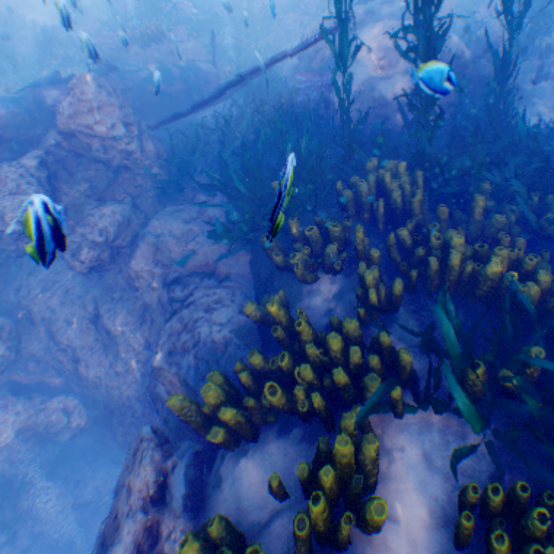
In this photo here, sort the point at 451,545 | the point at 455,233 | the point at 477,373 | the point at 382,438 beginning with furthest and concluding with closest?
the point at 455,233, the point at 382,438, the point at 477,373, the point at 451,545

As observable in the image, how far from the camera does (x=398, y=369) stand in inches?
166

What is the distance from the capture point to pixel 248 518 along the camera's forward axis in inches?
162

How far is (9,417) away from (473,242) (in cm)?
978

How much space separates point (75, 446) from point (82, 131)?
856cm

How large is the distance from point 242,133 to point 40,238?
25.5 ft

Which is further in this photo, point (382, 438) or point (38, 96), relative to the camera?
point (38, 96)

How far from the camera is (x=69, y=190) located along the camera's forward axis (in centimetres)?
912

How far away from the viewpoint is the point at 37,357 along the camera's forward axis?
36.6ft

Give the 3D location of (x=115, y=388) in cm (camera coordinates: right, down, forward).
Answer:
(-298, 199, 957)

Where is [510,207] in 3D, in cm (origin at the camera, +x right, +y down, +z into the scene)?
(311, -93, 587)

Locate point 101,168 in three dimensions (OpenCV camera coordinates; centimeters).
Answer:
(-346, -222, 939)

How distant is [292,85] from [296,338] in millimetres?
11307

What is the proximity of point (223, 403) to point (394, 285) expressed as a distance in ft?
6.46

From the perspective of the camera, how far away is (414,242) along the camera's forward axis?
5.60 m

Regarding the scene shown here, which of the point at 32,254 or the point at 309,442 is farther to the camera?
the point at 309,442

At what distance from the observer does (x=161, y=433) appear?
5.48 metres

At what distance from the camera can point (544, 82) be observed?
1126cm

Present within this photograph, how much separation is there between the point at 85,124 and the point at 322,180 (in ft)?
15.0

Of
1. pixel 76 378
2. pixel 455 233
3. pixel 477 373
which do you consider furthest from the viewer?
pixel 76 378

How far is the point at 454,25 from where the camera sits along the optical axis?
47.0 ft

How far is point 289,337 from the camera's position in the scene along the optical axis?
5.01m

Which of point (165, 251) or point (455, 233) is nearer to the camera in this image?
point (455, 233)
